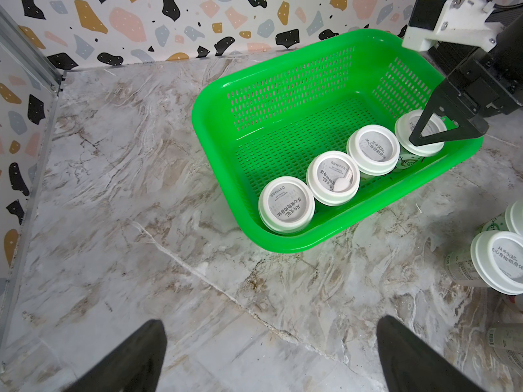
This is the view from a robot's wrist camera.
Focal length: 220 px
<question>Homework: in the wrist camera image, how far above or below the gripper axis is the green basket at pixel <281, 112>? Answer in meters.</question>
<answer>up: 0.046</answer>
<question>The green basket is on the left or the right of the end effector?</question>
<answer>right</answer>
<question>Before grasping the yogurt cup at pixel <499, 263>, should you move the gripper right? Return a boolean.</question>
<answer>True</answer>
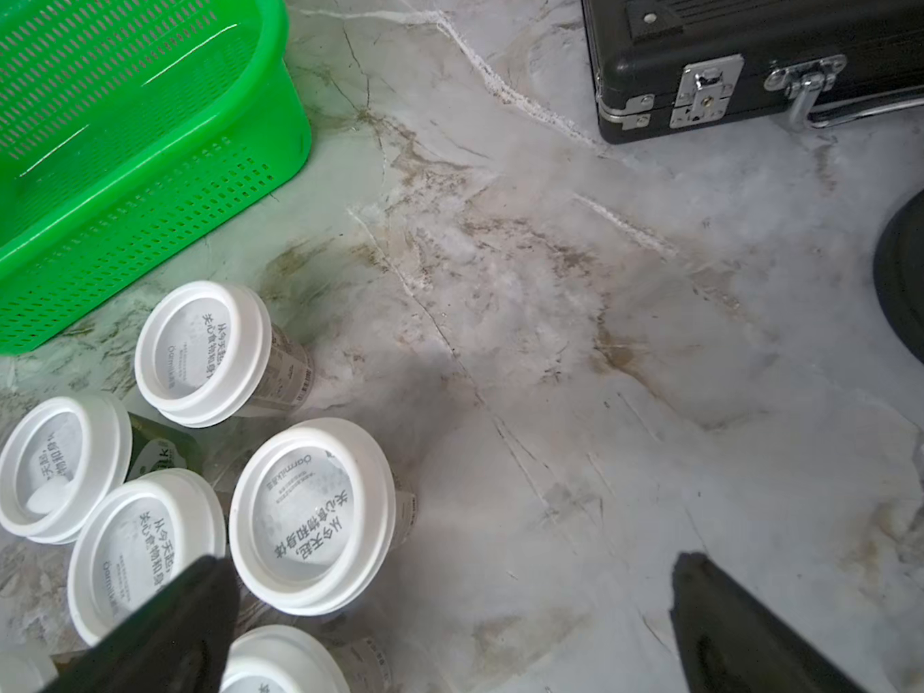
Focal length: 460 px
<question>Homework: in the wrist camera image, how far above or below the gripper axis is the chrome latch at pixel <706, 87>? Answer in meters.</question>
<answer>up: 0.081</answer>
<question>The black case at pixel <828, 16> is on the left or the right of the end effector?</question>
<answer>right</answer>
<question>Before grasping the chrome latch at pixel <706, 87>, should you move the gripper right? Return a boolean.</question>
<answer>True</answer>
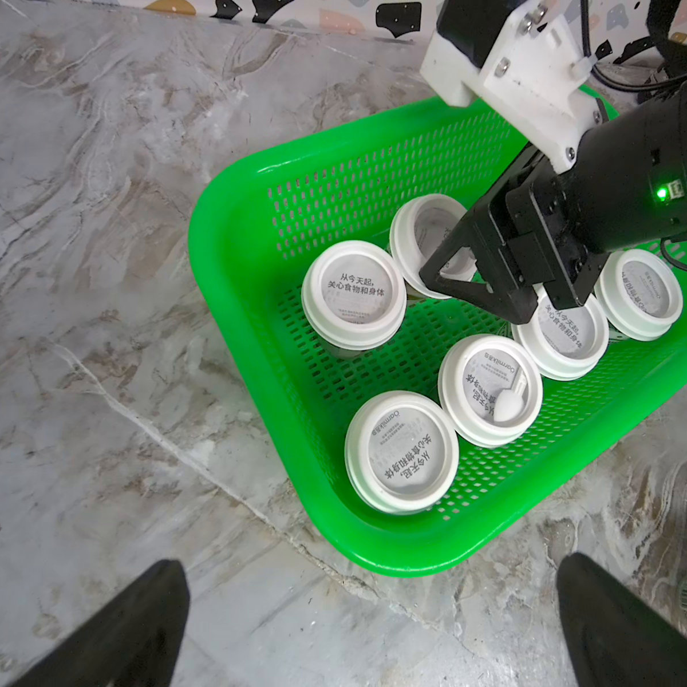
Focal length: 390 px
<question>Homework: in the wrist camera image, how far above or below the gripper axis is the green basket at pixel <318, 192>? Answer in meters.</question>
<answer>up: 0.061</answer>
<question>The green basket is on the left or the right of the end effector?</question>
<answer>left</answer>
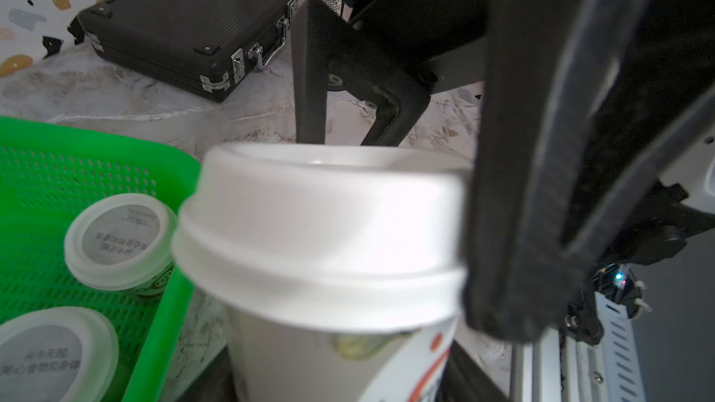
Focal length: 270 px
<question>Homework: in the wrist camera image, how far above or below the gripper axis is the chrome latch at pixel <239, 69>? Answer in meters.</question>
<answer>up: 0.057</answer>
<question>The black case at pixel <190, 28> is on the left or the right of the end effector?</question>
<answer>left</answer>
